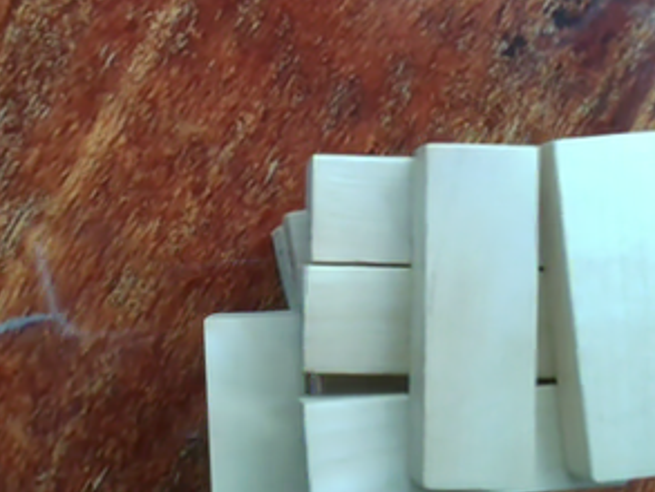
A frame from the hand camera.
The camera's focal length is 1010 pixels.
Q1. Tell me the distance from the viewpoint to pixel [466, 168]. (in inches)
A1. approximately 8.8 inches

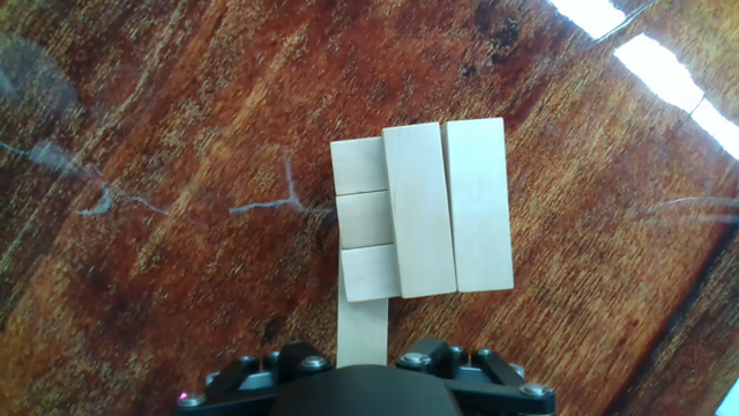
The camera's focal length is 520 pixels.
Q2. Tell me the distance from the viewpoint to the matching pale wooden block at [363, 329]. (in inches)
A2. approximately 10.1 inches

